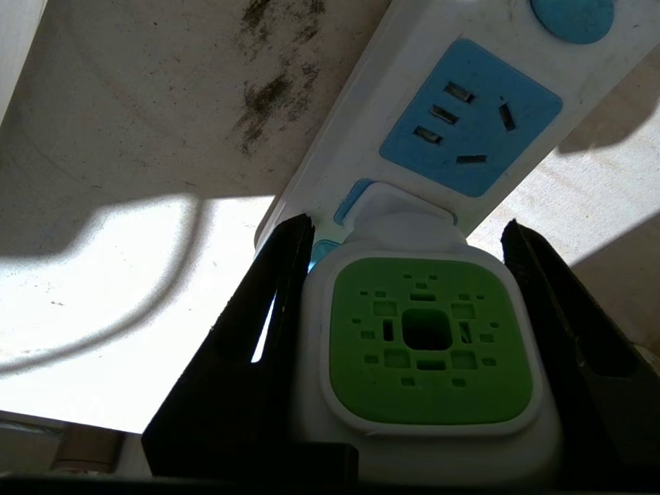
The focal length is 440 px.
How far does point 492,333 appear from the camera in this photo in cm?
8.0

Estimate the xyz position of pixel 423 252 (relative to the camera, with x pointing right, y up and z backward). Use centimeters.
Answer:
(2.0, -0.1, -9.4)

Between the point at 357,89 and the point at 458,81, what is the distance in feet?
0.087

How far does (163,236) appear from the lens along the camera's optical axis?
0.568 ft

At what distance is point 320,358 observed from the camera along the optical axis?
0.078 m

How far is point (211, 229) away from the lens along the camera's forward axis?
17.1 centimetres

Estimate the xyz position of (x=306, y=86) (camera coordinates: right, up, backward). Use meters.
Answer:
(-0.007, 0.048, -0.132)

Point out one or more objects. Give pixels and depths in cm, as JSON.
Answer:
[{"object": "free blue socket", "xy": [471, 120], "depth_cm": 11.4}]

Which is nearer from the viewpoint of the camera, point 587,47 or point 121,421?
point 587,47

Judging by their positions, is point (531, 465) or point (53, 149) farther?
point (53, 149)

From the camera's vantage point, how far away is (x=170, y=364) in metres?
0.239

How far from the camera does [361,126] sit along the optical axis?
4.59 inches

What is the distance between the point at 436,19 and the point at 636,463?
9.6 cm

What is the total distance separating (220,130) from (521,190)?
10.9 centimetres

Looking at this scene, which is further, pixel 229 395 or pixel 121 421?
pixel 121 421

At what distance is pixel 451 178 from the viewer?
0.123 meters

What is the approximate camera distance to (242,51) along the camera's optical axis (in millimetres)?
125

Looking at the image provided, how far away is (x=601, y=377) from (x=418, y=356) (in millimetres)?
31
